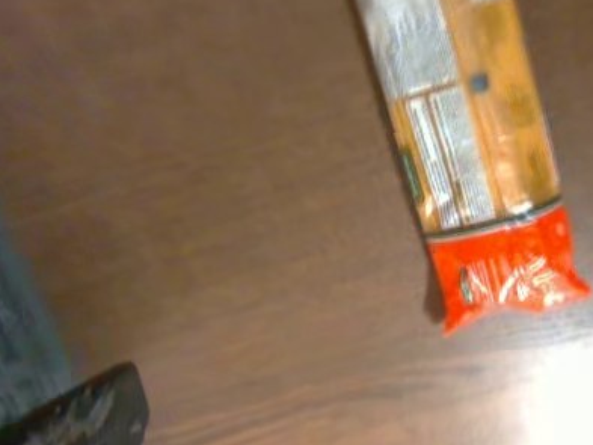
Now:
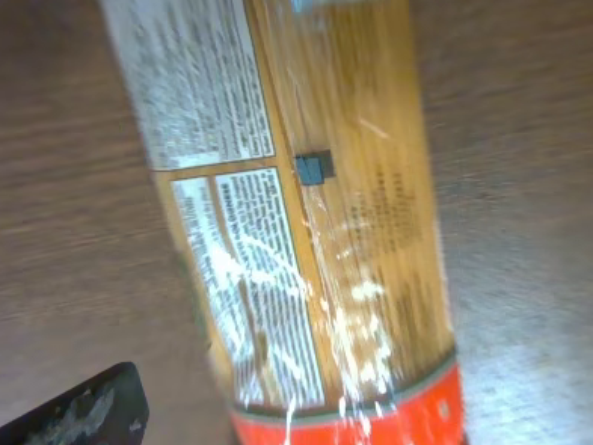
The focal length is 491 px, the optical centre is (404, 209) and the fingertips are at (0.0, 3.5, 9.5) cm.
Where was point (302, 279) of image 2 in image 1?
[478, 146]
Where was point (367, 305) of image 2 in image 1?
[513, 158]
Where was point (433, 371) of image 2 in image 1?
[552, 202]
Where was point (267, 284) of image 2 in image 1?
[458, 152]
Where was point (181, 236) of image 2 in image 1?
[408, 134]
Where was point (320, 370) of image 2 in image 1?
[492, 197]
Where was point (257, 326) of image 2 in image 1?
[454, 178]
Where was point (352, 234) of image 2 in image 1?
[501, 119]
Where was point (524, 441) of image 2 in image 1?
out of view
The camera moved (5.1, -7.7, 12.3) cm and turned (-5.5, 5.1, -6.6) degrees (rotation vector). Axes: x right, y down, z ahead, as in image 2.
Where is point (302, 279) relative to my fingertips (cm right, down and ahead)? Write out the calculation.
Same point in image 1: (478, 146)
Lens distortion: small
Corrected for the turn = (478, 146) rotated by (5.5, -5.1, 6.6) degrees = (444, 105)
Parallax in y = 105 - 279 = -174 px
Pixels from centre = 105 - 209 = -104 px
Depth = (focal length * move down - pixels from centre * move ahead) / parallax = (491 * (-7.7) - (-104) * 12.3) / (-174) = (-3780.7 - (-1279.2)) / (-174) = -2501.5 / (-174) = 14.4 cm
Right of the camera = (x - centre x) * depth / focal length = (302 - 404) * 14.4 / 491 = -3.0 cm
Down from the camera = (y - centre y) * depth / focal length = (279 - 209) * 14.4 / 491 = 2.1 cm
From the fingertips = (right, down, depth) - fingertips = (-3.0, 2.1, 14.4) - (0.0, 3.5, 9.5) = (-3.0, -1.4, 4.9) cm
If I closed now, would that point be between the fingertips? no
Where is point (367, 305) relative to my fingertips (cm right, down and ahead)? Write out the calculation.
Same point in image 1: (513, 158)
Lens distortion: small
Corrected for the turn = (513, 158) rotated by (5.5, -5.1, 6.6) degrees = (477, 121)
Parallax in y = 121 - 305 = -184 px
Pixels from centre = 121 - 209 = -88 px
Depth = (focal length * move down - pixels from centre * move ahead) / parallax = (491 * (-7.7) - (-88) * 12.3) / (-184) = (-3780.7 - (-1082.4)) / (-184) = -2698.3 / (-184) = 14.7 cm
Right of the camera = (x - centre x) * depth / focal length = (367 - 404) * 14.7 / 491 = -1.1 cm
Down from the camera = (y - centre y) * depth / focal length = (305 - 209) * 14.7 / 491 = 2.9 cm
From the fingertips = (right, down, depth) - fingertips = (-1.1, 2.9, 14.7) - (0.0, 3.5, 9.5) = (-1.1, -0.6, 5.2) cm
If I closed now, would that point be between the fingertips? no
